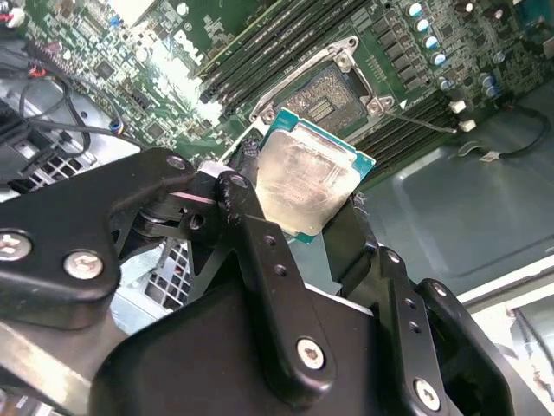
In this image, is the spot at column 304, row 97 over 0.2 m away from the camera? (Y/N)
Y
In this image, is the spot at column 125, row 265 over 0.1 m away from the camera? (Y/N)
Y
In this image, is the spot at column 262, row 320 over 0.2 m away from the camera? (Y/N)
N
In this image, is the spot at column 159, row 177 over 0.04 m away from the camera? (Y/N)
Y
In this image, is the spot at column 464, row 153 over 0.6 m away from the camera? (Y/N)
N
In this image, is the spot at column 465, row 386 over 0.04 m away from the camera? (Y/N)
Y
